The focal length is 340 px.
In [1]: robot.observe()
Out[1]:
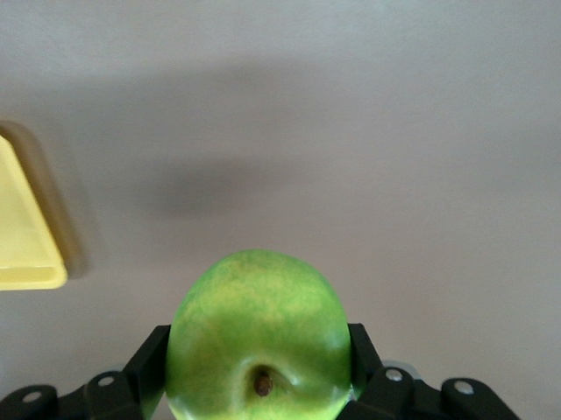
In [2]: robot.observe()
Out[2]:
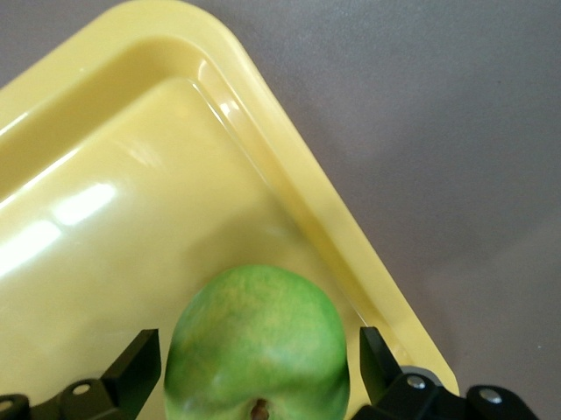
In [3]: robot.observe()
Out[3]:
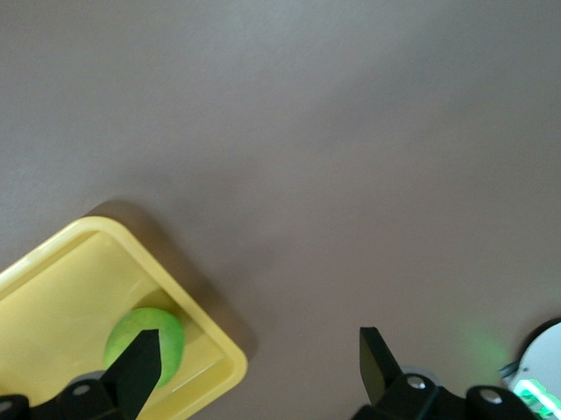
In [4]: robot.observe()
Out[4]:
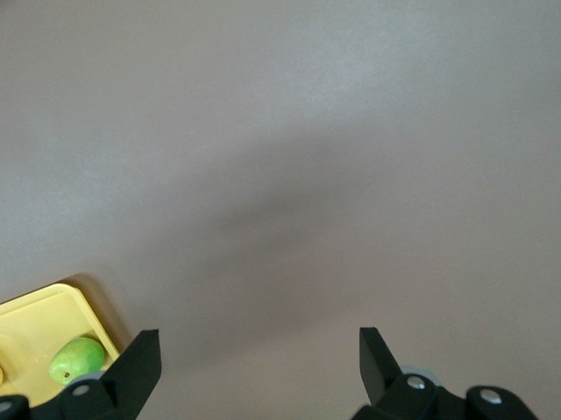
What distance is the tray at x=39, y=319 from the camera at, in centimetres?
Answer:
About 62.1 cm from the camera.
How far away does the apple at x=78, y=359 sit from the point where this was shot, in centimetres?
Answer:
Estimated at 57.2 cm.
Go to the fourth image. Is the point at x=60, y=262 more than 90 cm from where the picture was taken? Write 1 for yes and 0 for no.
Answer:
0
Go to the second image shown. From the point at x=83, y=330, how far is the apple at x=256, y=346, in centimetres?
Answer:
Around 11.1 cm, point to point.
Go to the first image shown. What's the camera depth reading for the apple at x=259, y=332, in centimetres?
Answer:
Approximately 12.2 cm.
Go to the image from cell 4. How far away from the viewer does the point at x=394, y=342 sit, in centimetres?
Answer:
58.8 cm or so.
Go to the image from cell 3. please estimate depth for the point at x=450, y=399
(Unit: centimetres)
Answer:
Approximately 10.2 cm.
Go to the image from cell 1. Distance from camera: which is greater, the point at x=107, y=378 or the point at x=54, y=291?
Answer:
The point at x=54, y=291 is the farther one.
